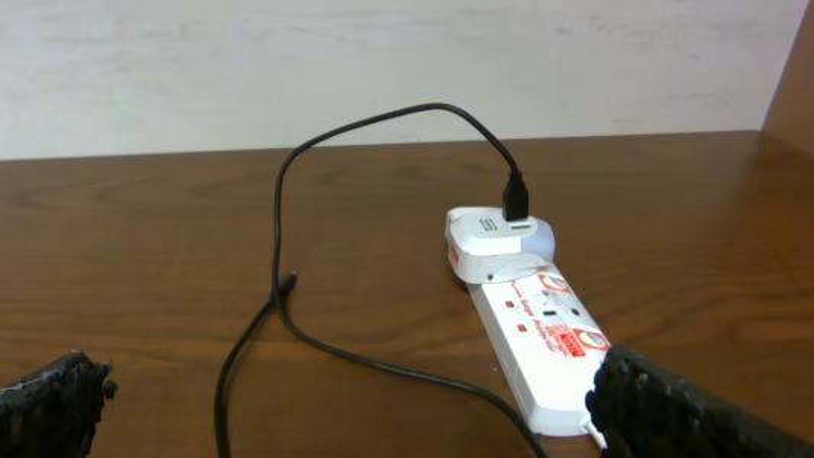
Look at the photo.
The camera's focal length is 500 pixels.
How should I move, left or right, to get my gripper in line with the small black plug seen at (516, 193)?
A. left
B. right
B
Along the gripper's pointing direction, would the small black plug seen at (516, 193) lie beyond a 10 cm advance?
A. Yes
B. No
A
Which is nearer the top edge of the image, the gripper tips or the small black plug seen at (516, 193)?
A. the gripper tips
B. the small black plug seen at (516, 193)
B
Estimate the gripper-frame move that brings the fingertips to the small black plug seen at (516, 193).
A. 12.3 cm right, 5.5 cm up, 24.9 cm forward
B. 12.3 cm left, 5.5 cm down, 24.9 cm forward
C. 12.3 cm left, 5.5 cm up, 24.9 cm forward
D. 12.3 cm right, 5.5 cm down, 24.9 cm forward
D
